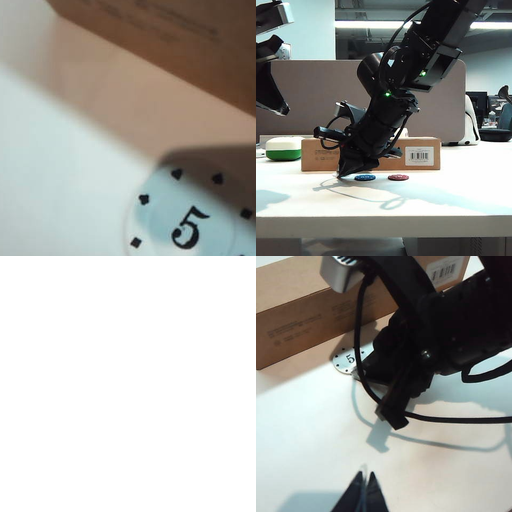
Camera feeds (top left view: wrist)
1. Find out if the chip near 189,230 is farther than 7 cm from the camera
Yes.
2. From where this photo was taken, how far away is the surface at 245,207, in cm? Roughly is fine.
Depth: 10 cm.
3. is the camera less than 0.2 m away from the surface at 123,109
Yes.
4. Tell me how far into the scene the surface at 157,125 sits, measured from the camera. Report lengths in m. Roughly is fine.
It's about 0.12 m away.
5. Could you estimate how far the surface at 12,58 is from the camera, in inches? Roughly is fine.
Depth: 6 in.
